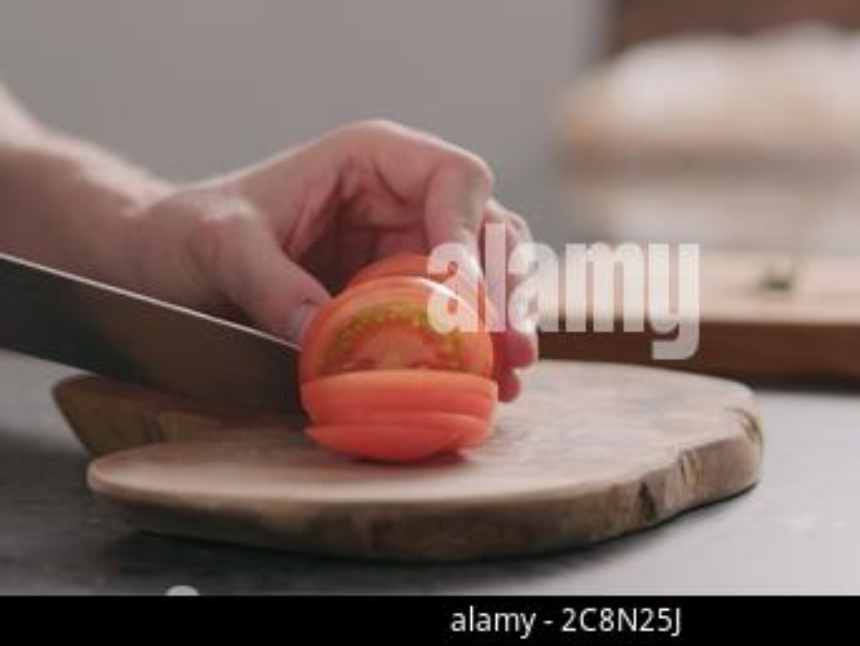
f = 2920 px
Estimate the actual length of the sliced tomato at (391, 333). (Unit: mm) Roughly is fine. 59
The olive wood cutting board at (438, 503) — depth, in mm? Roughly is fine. 910
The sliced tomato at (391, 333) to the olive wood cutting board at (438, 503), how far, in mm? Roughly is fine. 81
